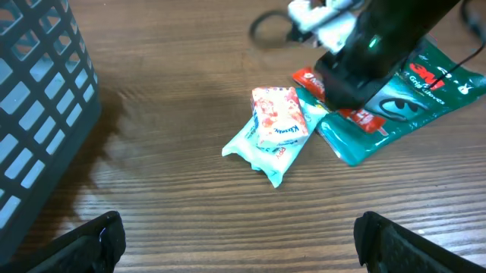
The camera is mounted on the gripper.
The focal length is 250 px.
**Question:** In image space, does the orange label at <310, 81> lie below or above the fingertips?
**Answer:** above

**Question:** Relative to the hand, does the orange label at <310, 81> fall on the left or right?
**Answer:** right

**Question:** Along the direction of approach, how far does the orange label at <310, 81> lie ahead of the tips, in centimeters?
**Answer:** 29.8 centimeters

